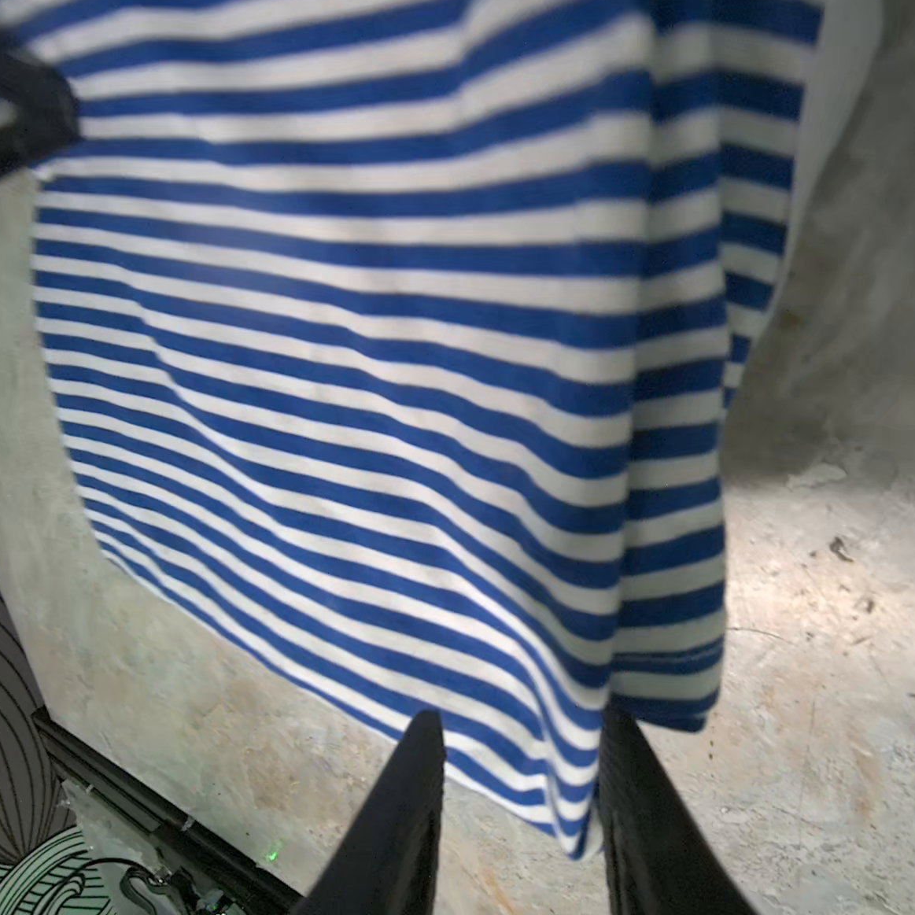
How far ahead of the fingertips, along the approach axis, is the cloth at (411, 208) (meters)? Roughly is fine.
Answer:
0.04
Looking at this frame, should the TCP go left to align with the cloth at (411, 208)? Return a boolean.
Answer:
true
